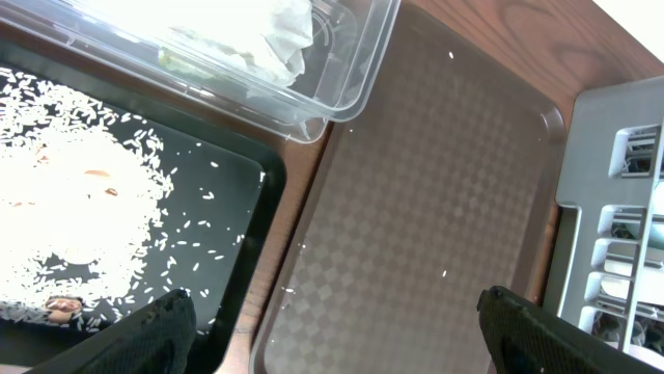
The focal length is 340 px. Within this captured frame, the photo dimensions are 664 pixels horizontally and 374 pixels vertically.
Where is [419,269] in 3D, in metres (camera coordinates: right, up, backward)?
(0.090, -0.088, -0.361)

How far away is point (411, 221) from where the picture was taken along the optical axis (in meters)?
0.36

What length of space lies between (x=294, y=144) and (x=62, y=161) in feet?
0.57

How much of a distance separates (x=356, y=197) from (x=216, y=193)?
0.13 metres

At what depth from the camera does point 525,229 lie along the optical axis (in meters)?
0.42

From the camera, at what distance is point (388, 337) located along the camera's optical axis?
34.6 centimetres

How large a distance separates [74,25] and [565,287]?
1.773 feet

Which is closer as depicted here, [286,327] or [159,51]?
[159,51]

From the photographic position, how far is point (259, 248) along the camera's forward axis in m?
0.29

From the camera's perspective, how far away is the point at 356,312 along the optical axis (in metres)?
0.33

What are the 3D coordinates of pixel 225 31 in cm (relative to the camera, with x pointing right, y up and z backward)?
(-8.0, 11.4, -24.5)

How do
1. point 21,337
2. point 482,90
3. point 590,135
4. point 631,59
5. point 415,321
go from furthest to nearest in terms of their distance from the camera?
point 631,59 → point 590,135 → point 482,90 → point 415,321 → point 21,337

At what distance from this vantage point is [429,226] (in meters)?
0.37

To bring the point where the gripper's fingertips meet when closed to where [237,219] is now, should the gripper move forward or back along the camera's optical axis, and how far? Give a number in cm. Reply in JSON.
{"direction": "forward", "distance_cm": 19.4}

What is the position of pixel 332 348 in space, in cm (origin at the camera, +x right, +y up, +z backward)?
(-0.3, -15.4, -32.3)

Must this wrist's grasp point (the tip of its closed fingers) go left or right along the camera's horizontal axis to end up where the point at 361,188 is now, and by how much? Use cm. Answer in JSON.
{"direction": "right", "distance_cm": 2.7}

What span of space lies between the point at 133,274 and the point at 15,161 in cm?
11.1

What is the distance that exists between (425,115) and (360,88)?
16.8 centimetres

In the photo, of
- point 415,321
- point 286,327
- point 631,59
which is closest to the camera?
point 286,327

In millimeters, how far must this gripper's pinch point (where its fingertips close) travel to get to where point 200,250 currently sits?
213

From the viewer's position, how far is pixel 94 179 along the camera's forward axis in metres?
0.25

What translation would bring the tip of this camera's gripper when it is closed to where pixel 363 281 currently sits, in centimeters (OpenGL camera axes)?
(2.9, -5.9, -24.0)

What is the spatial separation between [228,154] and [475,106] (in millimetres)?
283

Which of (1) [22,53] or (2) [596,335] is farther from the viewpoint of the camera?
(2) [596,335]

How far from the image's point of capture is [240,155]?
289 mm

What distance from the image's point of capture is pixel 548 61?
0.44 meters

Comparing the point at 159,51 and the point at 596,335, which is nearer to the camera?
the point at 159,51
